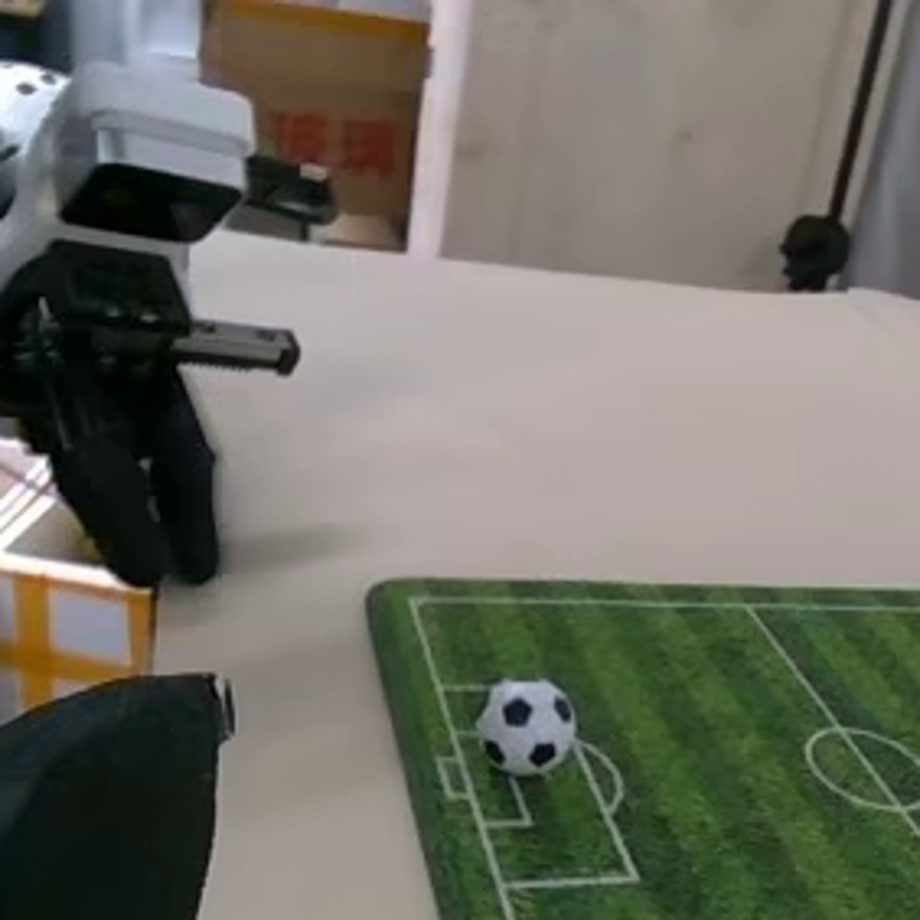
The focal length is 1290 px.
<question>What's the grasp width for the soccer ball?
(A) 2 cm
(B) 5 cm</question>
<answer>A</answer>
